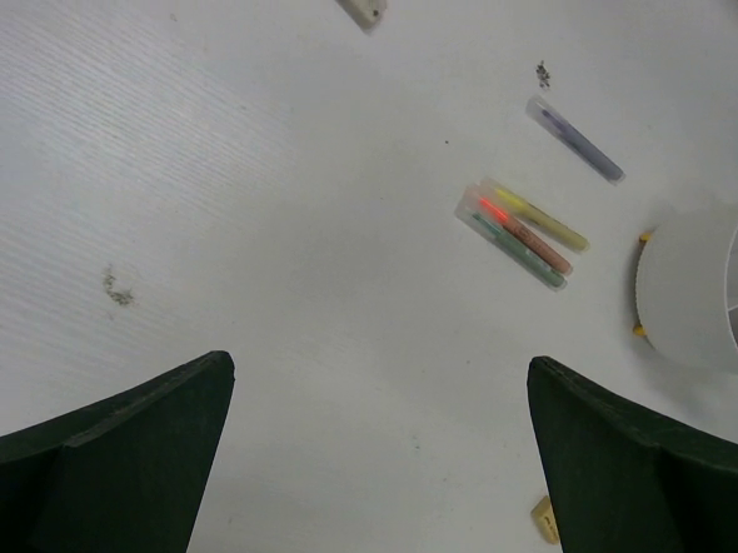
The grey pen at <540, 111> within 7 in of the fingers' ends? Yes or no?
no
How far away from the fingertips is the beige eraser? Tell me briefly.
12 in.
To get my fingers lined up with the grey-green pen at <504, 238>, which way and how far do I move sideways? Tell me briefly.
Just about 3 in right.
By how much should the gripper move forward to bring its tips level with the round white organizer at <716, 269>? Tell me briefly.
7 in or so.
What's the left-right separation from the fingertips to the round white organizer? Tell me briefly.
Roughly 10 in right for the round white organizer.
